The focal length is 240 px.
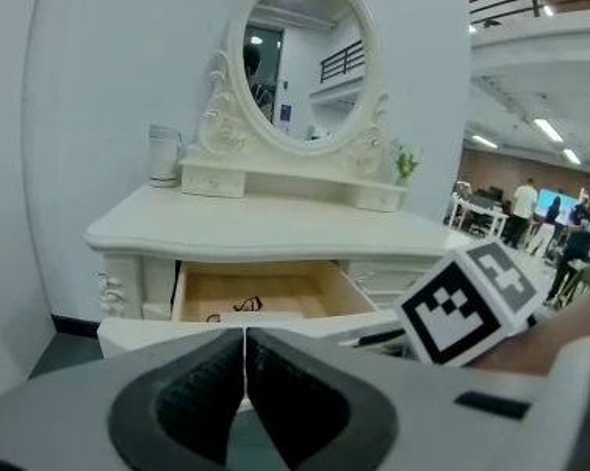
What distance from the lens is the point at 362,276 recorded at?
0.523 metres

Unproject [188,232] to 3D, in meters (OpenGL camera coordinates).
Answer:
(-0.179, 0.003, -0.371)

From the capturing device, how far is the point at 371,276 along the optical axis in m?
0.530

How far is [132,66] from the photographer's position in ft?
1.631

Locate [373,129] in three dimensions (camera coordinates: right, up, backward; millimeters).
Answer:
(300, 381, -818)

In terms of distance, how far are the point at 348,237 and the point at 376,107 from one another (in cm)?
57.2

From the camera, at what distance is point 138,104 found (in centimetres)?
55.3

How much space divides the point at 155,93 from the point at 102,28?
0.983ft

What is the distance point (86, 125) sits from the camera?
0.511 m

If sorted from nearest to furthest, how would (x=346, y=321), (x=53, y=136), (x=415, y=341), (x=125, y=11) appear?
(x=415, y=341), (x=346, y=321), (x=125, y=11), (x=53, y=136)

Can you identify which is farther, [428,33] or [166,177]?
[428,33]

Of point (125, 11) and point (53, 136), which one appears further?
point (53, 136)

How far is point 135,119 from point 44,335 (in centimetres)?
101.8

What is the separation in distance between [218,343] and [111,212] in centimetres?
44.2

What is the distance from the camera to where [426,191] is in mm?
1085

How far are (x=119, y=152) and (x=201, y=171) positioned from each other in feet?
1.077

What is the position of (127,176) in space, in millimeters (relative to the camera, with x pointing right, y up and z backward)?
(-544, 190, -626)

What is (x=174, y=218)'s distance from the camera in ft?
1.367

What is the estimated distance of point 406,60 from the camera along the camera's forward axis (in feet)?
2.617

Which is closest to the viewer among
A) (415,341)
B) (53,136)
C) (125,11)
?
(415,341)

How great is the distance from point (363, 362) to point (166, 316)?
43.3 cm

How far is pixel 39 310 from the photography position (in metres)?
0.609

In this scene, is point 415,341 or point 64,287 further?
point 64,287
